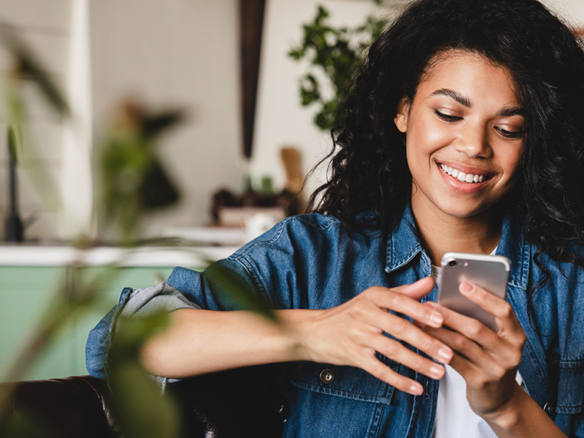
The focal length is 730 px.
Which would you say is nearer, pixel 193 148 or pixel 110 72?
pixel 110 72

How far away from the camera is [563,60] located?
1212 mm

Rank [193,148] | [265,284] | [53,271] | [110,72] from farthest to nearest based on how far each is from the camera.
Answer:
[193,148] → [110,72] → [53,271] → [265,284]

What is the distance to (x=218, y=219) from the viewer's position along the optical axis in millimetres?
5289

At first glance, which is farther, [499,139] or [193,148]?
[193,148]

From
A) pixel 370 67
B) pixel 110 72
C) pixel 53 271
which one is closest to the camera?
pixel 370 67

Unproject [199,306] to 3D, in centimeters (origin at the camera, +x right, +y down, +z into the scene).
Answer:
(-13, 13, 109)

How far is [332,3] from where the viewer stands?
225 inches

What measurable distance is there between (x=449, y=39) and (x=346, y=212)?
0.35 metres

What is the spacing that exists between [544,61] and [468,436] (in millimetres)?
624

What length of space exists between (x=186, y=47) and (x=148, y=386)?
507 centimetres

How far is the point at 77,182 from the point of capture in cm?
418

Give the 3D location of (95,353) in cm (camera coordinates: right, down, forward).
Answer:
(-27, 18, 103)

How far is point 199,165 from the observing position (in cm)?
542

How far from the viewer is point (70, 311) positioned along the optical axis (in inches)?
11.9

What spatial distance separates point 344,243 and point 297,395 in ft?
0.86

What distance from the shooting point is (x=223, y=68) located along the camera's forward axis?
5617 mm

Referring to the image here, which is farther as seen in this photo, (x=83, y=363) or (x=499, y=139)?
(x=83, y=363)

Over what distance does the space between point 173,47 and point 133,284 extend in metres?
2.79

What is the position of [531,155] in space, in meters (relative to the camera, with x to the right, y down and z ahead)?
(0.41, -0.11, 1.21)

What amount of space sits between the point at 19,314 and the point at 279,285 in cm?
188

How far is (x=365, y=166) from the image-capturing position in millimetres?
1377

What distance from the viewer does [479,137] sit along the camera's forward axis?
1.12 m
